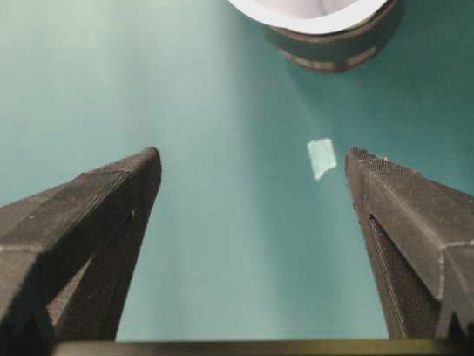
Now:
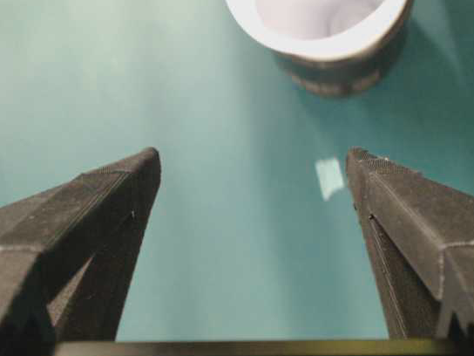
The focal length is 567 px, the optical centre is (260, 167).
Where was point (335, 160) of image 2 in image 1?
[327, 139]
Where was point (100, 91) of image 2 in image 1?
[79, 68]
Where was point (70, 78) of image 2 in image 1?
[46, 54]
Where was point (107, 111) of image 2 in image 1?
[87, 89]
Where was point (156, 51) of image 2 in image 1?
[137, 25]
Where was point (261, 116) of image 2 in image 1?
[250, 94]
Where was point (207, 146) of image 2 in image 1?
[193, 126]
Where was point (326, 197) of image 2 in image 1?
[317, 177]
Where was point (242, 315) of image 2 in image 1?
[232, 302]
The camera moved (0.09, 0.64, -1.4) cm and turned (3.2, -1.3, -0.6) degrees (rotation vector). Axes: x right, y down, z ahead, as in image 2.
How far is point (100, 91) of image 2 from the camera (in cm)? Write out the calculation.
Match in image 1: (79, 68)
Lens distortion: small
Without the rotation = (79, 68) rotated by (-3.2, 1.3, 0.6) degrees = (95, 99)
Shift in y = 99 - 91 = 8 px, too small to triangulate
Estimated depth ≈ 31.8 cm
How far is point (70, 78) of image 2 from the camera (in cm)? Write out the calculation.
Match in image 1: (46, 54)
Lens distortion: small
Without the rotation = (46, 54) rotated by (-3.2, 1.3, 0.6) degrees = (64, 85)
Shift in y = 85 - 78 = 7 px, too small to triangulate
Estimated depth ≈ 32.1 cm
